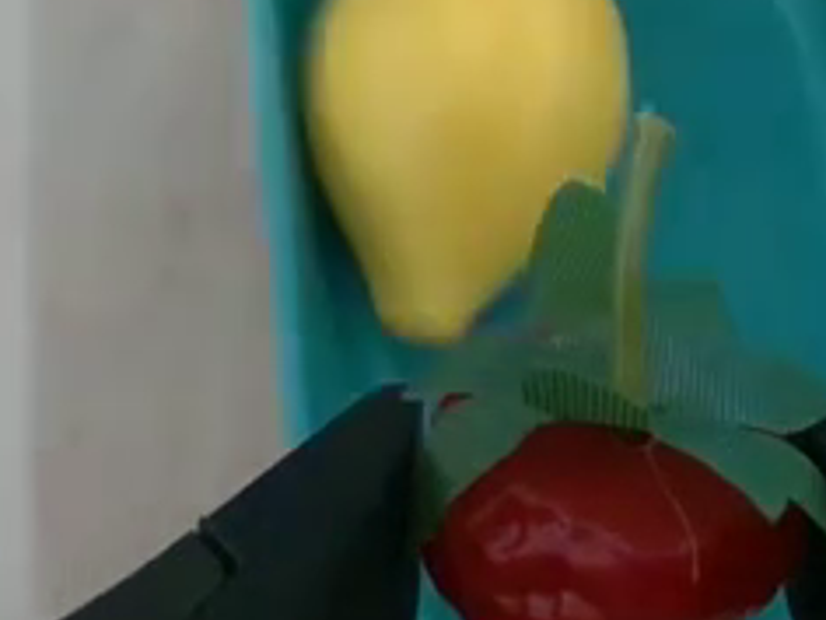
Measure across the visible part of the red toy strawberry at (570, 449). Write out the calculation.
Actual span: about 3.0 cm
Endpoints: (433, 535), (736, 346)
Span in pixels = sqrt((736 - 433)^2 + (535 - 346)^2) = 357 px
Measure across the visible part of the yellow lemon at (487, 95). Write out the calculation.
Actual span: about 4.3 cm
Endpoints: (324, 181), (622, 25)
Span in pixels = sqrt((622 - 324)^2 + (181 - 25)^2) = 336 px
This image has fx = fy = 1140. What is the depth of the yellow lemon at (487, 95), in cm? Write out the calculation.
Distance = focal length * actual span / span in pixels = 1140 * 4.3 / 336 = 14.6 cm
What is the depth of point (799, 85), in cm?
18.1
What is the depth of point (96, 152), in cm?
17.0
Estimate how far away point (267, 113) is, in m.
0.132
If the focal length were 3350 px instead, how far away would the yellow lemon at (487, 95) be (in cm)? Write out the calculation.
Distance = focal length * actual span / span in pixels = 3350 * 4.3 / 336 = 42.9 cm
